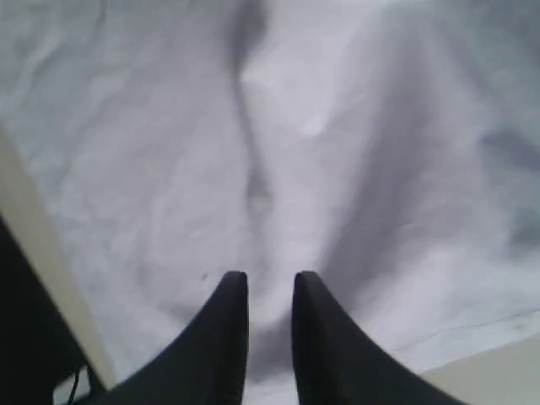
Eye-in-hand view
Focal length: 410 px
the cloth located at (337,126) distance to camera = 20.9 cm
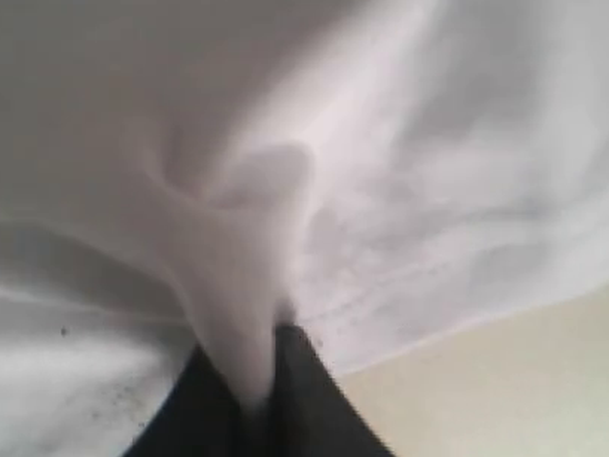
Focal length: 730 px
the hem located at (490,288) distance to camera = 15.2 cm
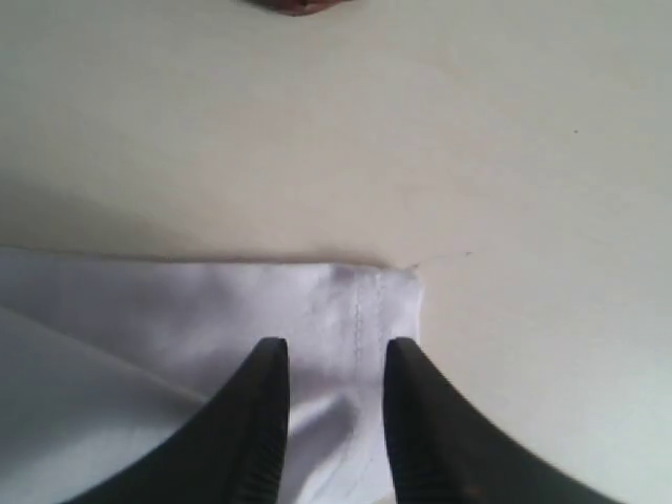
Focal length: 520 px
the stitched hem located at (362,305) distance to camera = 15.4 cm
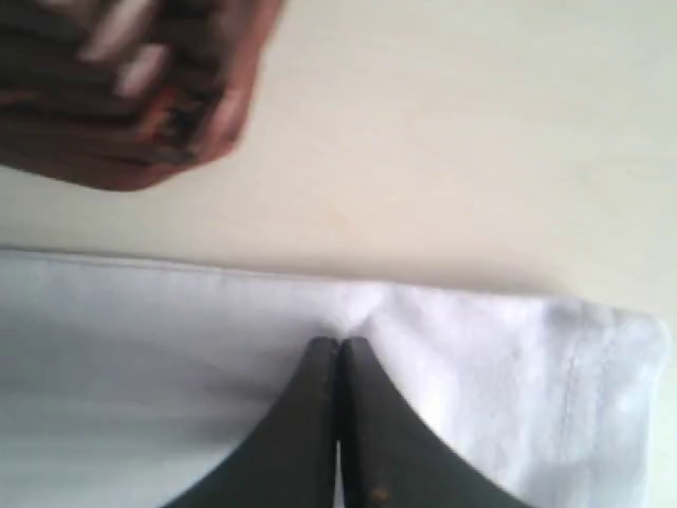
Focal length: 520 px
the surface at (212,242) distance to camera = 11.7 cm
